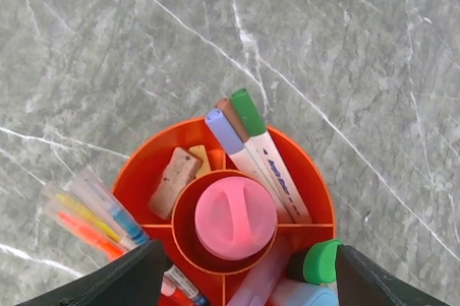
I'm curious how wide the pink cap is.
4.1 cm.
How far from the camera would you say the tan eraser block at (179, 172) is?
29.8 cm.
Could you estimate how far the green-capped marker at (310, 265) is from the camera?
23.6 cm.
